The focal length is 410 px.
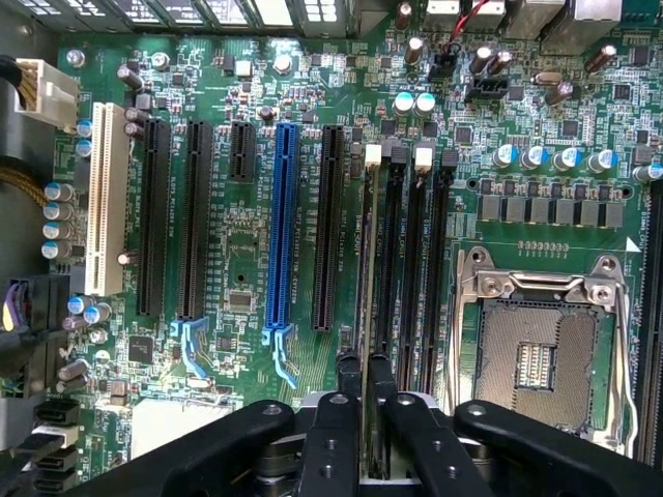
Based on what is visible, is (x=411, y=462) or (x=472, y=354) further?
(x=472, y=354)

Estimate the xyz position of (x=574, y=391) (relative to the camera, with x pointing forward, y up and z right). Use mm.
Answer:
(178, -61, 108)

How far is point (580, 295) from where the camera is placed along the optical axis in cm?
17.7

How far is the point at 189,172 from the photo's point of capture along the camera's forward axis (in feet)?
0.59

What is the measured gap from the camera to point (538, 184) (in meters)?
0.18

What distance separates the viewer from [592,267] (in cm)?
17.8

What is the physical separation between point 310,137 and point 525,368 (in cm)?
14.2

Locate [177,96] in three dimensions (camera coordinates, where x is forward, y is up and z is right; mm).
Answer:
(191, 74, -72)

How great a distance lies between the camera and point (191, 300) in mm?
183

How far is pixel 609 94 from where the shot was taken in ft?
0.58

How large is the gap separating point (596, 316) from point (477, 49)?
0.422ft

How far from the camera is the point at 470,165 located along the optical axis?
18.1 cm

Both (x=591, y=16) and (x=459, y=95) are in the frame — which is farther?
(x=459, y=95)

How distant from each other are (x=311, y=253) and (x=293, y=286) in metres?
0.02

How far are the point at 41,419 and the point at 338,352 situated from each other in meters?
0.14

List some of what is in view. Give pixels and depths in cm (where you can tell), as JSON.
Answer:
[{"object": "motherboard", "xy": [237, 280], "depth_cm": 19.1}, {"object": "processor socket", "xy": [538, 353], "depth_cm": 18.0}, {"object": "white latch", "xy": [374, 155], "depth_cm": 16.6}, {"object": "ram", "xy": [368, 269]}]

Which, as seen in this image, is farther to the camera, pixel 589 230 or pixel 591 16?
pixel 589 230

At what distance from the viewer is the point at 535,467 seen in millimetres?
87
